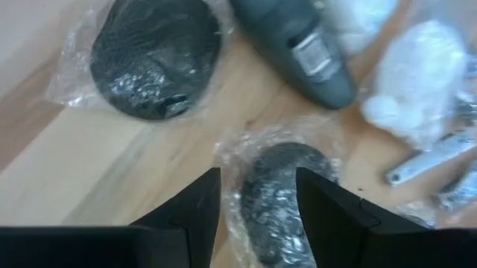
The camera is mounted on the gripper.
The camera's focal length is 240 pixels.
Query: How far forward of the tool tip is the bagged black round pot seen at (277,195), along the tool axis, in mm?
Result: About 39 millimetres
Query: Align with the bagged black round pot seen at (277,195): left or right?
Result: Right
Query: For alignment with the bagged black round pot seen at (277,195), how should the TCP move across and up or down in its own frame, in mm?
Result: 14 millimetres to the right / 35 millimetres down
